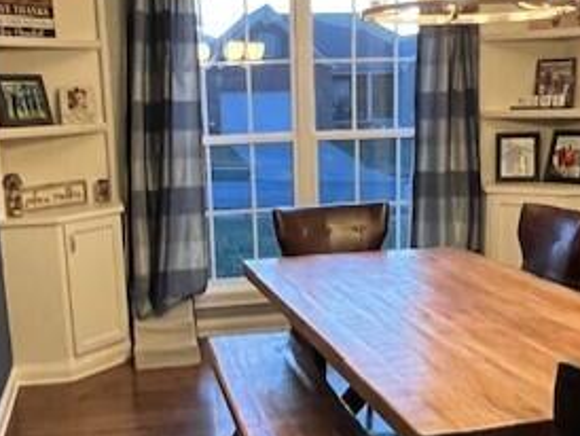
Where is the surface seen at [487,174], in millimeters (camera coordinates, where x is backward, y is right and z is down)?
(-4751, 1160, -246)

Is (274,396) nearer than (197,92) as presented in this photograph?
Yes

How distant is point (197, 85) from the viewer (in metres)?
4.20

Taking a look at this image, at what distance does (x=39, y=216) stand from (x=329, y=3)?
197cm

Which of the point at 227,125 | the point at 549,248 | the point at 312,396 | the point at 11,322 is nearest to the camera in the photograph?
the point at 312,396

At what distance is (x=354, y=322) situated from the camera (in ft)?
7.34

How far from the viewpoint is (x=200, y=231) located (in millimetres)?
4270

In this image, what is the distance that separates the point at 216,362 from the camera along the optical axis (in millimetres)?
2842

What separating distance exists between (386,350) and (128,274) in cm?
256

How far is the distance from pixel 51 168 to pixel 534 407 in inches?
127

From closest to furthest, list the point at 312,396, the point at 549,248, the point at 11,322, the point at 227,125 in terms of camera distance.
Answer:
the point at 312,396, the point at 549,248, the point at 11,322, the point at 227,125

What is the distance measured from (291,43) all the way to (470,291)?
7.75 feet

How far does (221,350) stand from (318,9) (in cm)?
231

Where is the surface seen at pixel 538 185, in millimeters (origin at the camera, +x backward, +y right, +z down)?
(-4596, 1410, -178)

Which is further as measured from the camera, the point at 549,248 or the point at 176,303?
the point at 176,303

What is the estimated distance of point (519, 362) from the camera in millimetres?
1846

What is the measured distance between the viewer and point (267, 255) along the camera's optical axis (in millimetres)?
4698

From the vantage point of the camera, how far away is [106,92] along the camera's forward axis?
13.8ft

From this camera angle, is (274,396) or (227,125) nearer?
(274,396)

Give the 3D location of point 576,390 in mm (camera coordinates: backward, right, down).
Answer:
(-1305, 471, 285)

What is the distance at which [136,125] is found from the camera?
4.14 meters

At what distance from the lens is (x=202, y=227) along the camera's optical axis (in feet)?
14.1

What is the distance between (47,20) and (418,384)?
3.04 m
